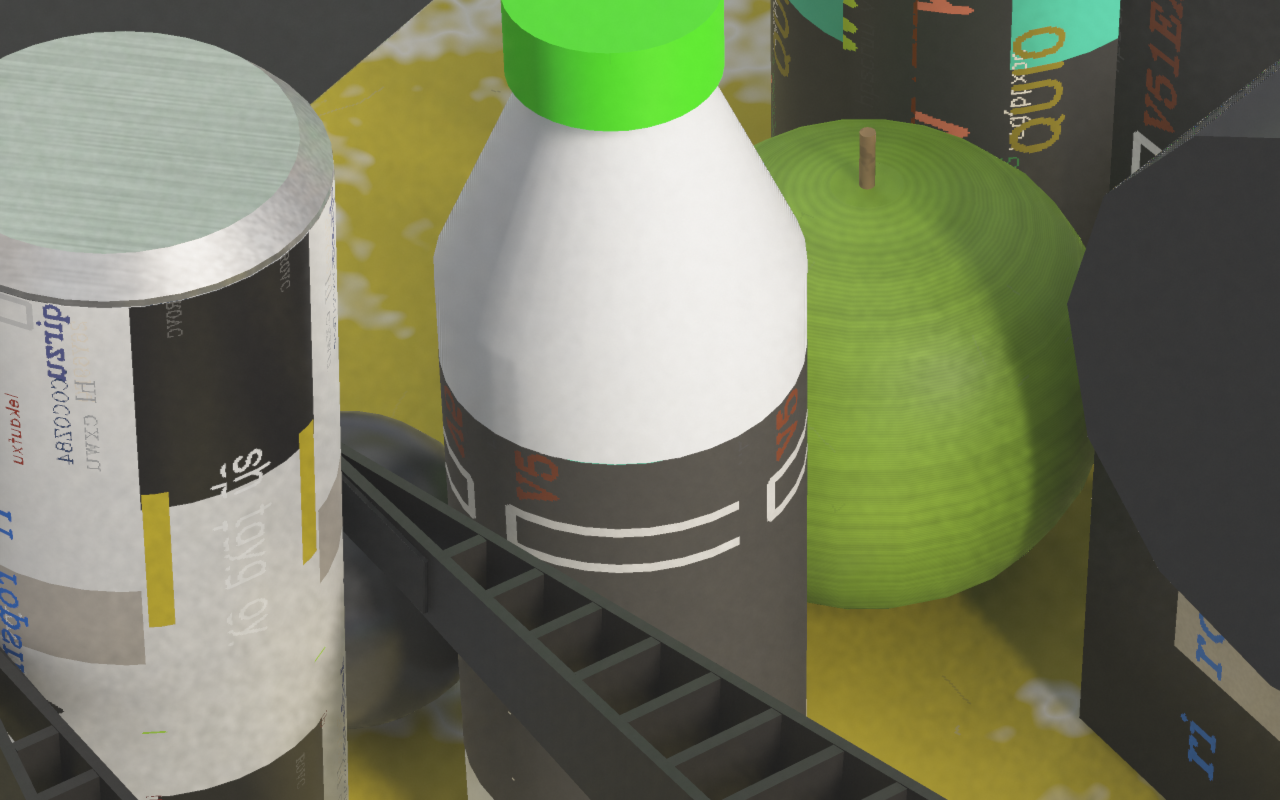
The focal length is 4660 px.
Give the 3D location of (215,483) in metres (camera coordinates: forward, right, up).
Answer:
(0.573, -0.052, -0.010)

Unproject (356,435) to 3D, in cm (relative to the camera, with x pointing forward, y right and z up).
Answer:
(71.7, -4.4, -0.5)

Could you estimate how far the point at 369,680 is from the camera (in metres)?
0.71

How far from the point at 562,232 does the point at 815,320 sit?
0.09 metres

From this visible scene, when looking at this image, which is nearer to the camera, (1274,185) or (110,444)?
(1274,185)

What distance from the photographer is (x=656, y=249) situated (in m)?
0.63

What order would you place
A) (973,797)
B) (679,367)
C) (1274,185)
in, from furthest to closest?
1. (973,797)
2. (679,367)
3. (1274,185)

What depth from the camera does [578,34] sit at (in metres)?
0.62

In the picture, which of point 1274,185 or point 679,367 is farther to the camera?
point 679,367

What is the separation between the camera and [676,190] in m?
0.63

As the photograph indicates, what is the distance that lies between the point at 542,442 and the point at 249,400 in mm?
85

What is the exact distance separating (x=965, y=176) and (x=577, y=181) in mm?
115

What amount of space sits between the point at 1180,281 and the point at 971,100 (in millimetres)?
383

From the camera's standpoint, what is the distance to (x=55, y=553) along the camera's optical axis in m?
0.58

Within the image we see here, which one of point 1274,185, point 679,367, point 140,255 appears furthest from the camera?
point 679,367

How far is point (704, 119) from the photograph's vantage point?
0.63 m

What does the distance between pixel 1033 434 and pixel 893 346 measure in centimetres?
2.8

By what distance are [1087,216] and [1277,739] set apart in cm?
13.8

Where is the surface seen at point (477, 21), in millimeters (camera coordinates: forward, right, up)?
(879, -31, 71)

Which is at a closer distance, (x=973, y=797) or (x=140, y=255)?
(x=140, y=255)

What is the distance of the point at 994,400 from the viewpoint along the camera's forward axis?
2.333 feet

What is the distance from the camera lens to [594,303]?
633 millimetres

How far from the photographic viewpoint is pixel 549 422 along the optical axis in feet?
2.11
